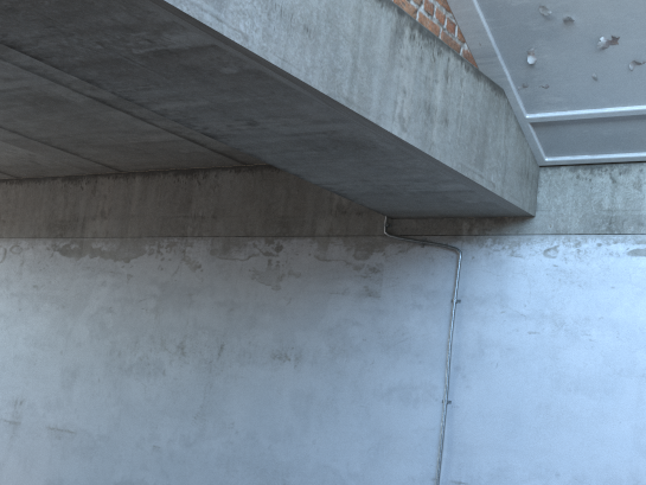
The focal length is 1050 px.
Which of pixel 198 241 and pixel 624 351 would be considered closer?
pixel 624 351

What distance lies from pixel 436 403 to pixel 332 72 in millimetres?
3028

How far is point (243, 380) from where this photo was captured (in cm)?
819

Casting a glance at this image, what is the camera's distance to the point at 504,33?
636 cm

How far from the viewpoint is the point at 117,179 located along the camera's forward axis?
30.8 feet

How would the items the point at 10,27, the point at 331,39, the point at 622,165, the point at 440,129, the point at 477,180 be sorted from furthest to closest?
the point at 622,165, the point at 477,180, the point at 440,129, the point at 331,39, the point at 10,27

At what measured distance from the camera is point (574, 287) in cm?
692

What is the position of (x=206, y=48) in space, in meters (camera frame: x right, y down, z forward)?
(-0.50, -0.83, 4.52)

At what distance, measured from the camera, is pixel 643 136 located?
6691 mm

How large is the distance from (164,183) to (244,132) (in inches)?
134

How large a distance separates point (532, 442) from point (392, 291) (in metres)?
1.50

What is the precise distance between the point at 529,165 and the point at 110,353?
4.02m

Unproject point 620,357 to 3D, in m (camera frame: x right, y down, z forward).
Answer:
(1.85, 0.72, 6.67)

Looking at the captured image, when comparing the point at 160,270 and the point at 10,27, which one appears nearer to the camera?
the point at 10,27

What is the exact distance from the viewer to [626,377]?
6.62 metres

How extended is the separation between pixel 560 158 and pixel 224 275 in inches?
113

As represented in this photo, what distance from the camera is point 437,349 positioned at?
735cm

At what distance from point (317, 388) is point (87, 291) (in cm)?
264

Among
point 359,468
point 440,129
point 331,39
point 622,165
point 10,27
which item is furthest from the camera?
point 359,468

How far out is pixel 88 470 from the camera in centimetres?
888

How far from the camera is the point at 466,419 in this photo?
23.4 ft

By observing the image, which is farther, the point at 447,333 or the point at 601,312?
the point at 447,333

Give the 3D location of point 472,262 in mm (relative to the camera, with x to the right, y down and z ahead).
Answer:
(1029, 142, 7345)
